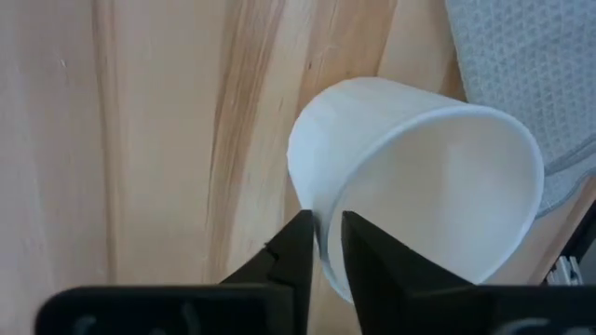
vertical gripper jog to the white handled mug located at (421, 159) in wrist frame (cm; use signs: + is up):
0.6
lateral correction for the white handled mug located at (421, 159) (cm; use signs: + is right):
5.4
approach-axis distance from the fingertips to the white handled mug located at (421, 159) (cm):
5.6
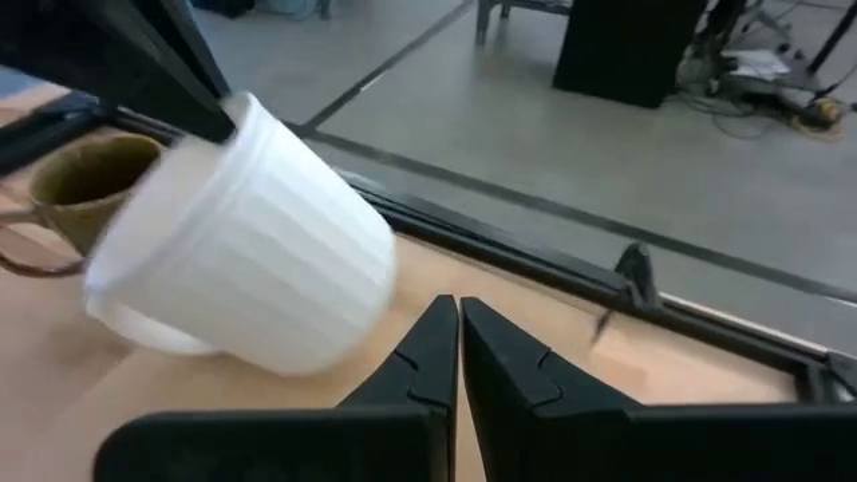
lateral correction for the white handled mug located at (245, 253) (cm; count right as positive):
-7.0
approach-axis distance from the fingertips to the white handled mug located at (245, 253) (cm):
3.7
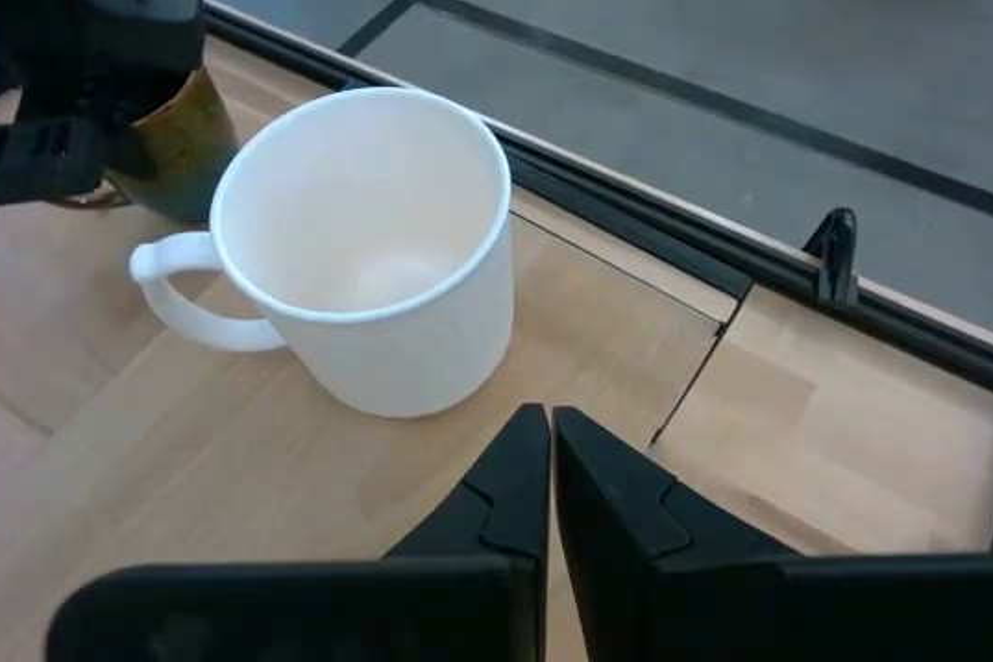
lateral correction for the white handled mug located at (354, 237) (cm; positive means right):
-6.8
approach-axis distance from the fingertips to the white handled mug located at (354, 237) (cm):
13.0
